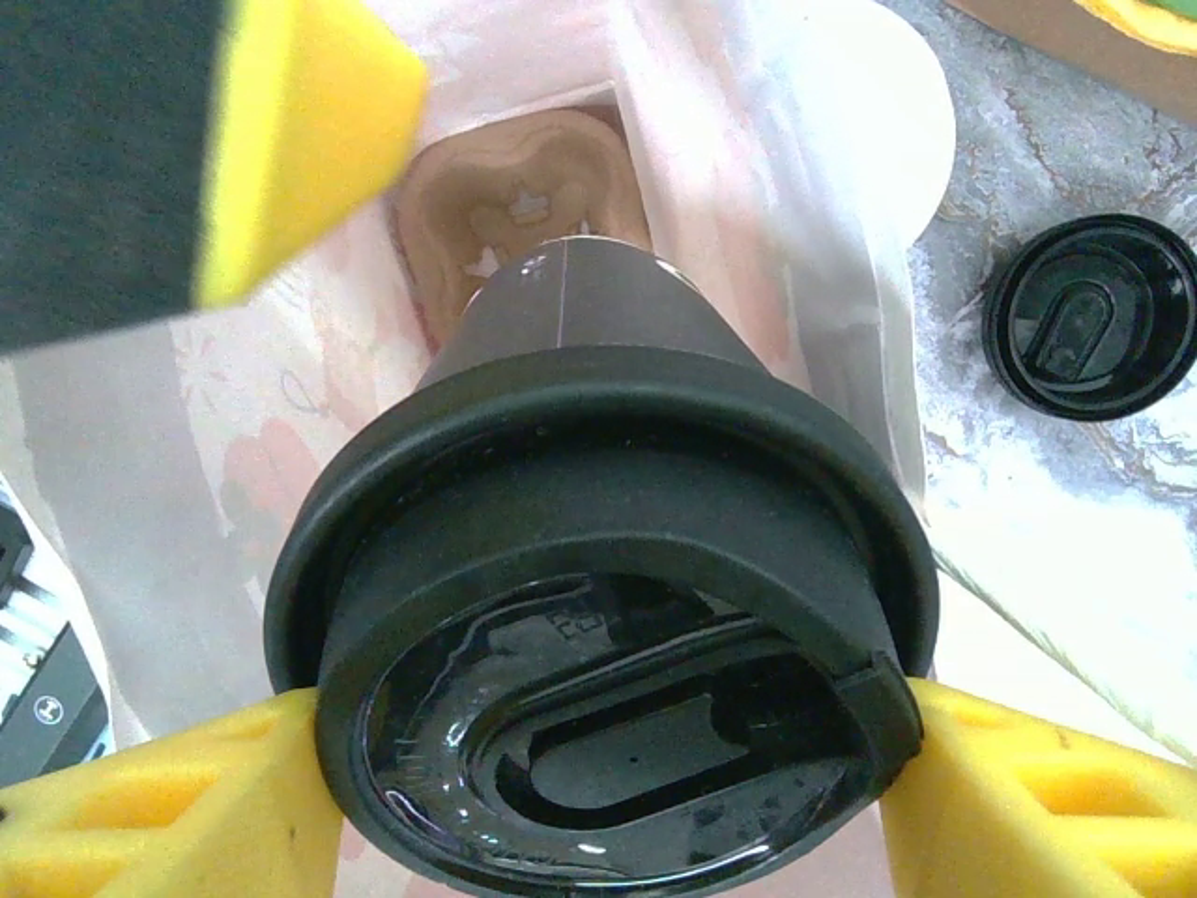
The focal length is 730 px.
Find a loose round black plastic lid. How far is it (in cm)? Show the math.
Location: (1089, 315)
Endpoints: (1088, 217), (1088, 421)
Apparent size = 421 - 217 = 204 px
Physical size ≈ 9.0 cm
Depth = focal length × physical size / apparent size = 730 × 9.0 / 204 = 32.2 cm
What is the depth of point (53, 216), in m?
0.064
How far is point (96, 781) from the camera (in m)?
0.070
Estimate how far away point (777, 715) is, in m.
0.083
